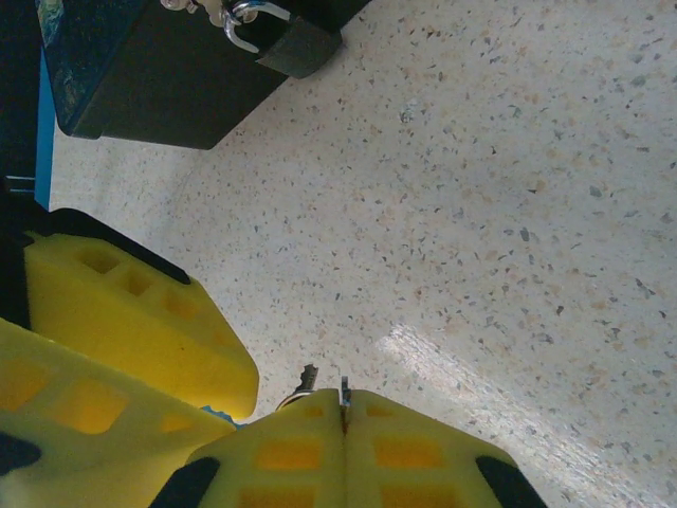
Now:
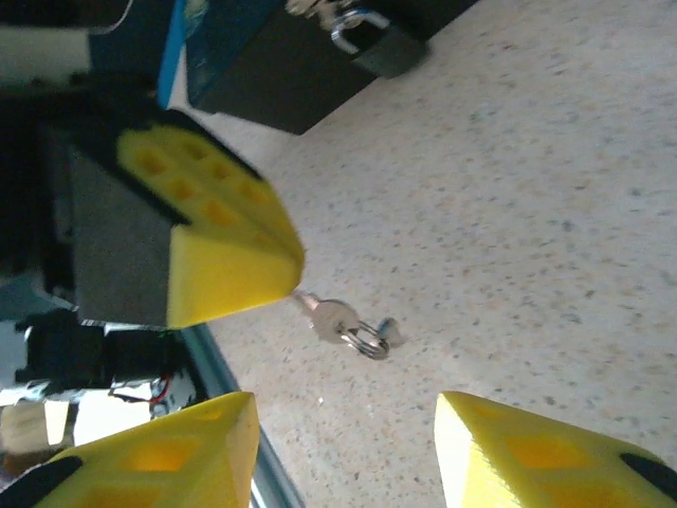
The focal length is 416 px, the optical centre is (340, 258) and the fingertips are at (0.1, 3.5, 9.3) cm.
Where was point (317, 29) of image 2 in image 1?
[207, 25]
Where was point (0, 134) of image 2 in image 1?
out of view
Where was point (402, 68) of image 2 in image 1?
[314, 65]
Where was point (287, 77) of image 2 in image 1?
[180, 87]
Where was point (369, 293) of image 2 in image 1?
[314, 324]
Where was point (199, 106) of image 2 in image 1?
[75, 129]
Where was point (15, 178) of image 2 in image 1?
out of view
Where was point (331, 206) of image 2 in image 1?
[257, 229]
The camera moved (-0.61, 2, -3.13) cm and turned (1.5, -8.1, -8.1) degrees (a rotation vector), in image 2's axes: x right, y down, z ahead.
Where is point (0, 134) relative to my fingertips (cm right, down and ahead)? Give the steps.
In image 1: out of view, so can't triangulate
Depth ≈ 10.5 cm
Right of the camera = (x − centre x) × depth ÷ focal length = (0 − 340) × 10.5 ÷ 416 = -8.6 cm
Down from the camera = (y − centre y) × depth ÷ focal length = (134 − 258) × 10.5 ÷ 416 = -3.1 cm
Offset = (right, down, depth) − fingertips = (-8.6, -3.1, 10.5) − (0.1, 3.5, 9.3) = (-8.7, -6.6, 1.2) cm
Would the fingertips close on that exact spot? no
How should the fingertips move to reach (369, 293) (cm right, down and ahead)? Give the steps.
In image 1: (314, 324)
Lens distortion: small
Without the rotation = (314, 324) rotated by (-1.5, 8.1, 8.1) degrees = (363, 335)
Parallax in y = 335 − 293 = 42 px
Pixels from centre = 335 − 258 = 77 px
Depth = (focal length × move down − pixels from centre × move ahead) ÷ parallax = (416 × 2 − 77 × (-3.13)) ÷ 42 = (832 − (-241.01)) ÷ 42 = 1073.01 ÷ 42 = 25.5 cm
Right of the camera = (x − centre x) × depth ÷ focal length = (369 − 340) × 25.5 ÷ 416 = 1.8 cm
Down from the camera = (y − centre y) × depth ÷ focal length = (293 − 258) × 25.5 ÷ 416 = 2.1 cm
Offset = (right, down, depth) − fingertips = (1.8, 2.1, 25.5) − (0.1, 3.5, 9.3) = (1.7, -1.4, 16.2) cm
Would the fingertips close on that exact spot? no
